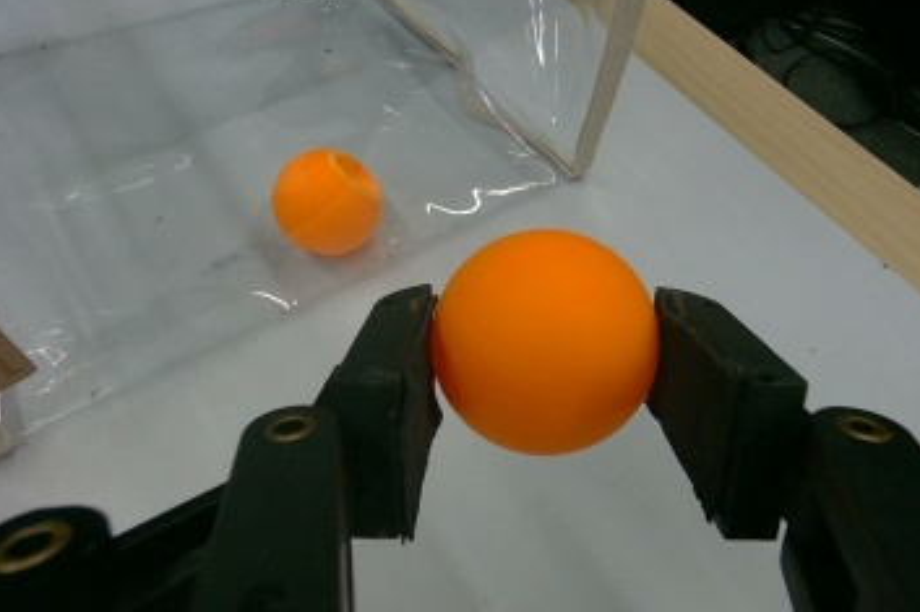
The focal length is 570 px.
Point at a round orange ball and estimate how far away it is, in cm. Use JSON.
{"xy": [546, 339], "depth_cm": 7.7}
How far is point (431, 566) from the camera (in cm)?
17.6
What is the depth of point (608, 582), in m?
0.180
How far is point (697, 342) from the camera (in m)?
0.077
